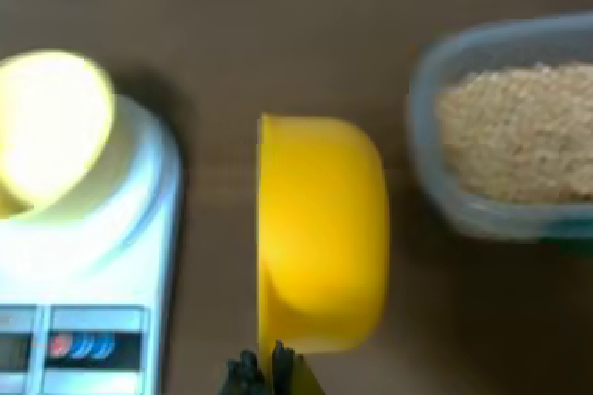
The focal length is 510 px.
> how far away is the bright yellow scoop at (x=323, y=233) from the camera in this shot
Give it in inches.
Somewhere near 4.2in.
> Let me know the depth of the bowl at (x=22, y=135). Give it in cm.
Its depth is about 34.2cm.
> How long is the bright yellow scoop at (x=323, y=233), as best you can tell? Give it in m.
0.056m or so.
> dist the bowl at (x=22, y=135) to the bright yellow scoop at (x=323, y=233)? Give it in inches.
It comes to 11.7in.
